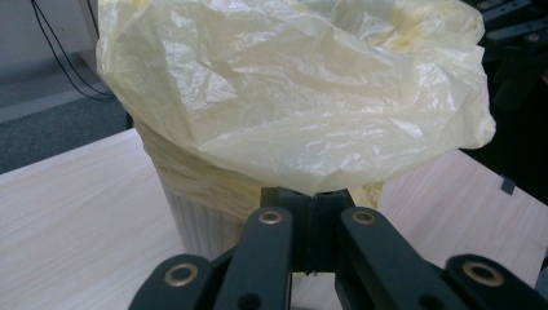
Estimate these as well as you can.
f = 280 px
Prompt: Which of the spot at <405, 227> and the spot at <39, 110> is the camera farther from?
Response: The spot at <39, 110>.

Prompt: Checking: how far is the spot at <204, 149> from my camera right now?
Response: ~101 mm.

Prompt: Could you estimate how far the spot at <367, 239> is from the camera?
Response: ~65 mm.

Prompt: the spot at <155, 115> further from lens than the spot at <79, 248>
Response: No.

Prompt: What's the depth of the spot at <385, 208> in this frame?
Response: ~463 mm.

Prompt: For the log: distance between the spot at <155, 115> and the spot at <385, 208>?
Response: ~436 mm.

